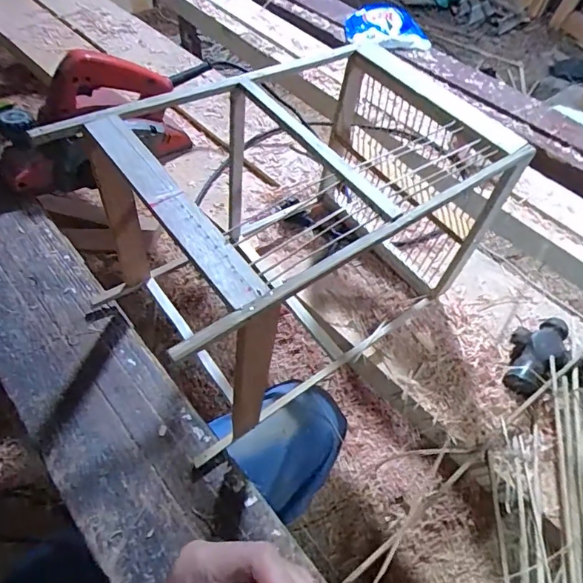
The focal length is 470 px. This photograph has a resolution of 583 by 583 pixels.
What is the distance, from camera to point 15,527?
849 millimetres

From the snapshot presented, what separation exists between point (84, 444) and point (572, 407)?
48.0 cm

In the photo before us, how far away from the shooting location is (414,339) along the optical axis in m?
0.546

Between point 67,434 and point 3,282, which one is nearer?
point 67,434

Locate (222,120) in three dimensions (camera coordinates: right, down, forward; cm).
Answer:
(-11.3, -28.2, 76.1)

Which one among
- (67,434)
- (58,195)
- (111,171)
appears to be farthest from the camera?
(58,195)

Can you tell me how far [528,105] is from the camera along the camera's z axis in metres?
0.872

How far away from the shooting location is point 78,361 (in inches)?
18.79

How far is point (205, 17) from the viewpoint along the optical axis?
970 millimetres

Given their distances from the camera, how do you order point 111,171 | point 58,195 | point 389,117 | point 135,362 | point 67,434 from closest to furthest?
1. point 111,171
2. point 67,434
3. point 135,362
4. point 389,117
5. point 58,195

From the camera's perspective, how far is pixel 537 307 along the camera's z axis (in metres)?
0.581

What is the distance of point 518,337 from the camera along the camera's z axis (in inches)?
20.99

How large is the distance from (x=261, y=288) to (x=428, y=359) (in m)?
0.308

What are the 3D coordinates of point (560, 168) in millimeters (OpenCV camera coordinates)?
(472, -216, 804)

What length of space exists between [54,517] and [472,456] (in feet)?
2.529

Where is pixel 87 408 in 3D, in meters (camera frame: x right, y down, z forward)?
(-0.192, 0.110, 0.447)

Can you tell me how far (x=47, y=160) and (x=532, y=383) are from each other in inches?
24.92

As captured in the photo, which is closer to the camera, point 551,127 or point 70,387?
point 70,387

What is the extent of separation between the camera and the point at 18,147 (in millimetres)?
585

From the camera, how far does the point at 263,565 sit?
9.21 inches

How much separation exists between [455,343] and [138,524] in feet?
1.230

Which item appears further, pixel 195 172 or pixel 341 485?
pixel 341 485

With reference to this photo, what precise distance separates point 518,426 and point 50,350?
19.18 inches
